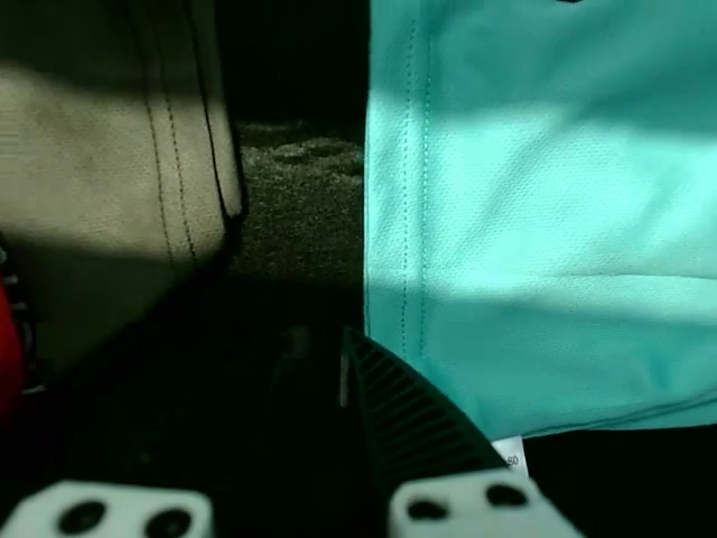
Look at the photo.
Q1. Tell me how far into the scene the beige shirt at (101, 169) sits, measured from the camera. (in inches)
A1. Looks like 5.8 inches.

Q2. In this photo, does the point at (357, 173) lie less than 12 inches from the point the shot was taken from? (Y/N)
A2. Y

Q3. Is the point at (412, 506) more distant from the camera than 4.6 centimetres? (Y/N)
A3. Y

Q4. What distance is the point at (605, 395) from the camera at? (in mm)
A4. Maybe 163 millimetres.

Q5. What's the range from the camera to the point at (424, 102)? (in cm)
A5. That's 14.5 centimetres.

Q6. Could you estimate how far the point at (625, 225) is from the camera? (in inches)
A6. Maybe 6.1 inches.

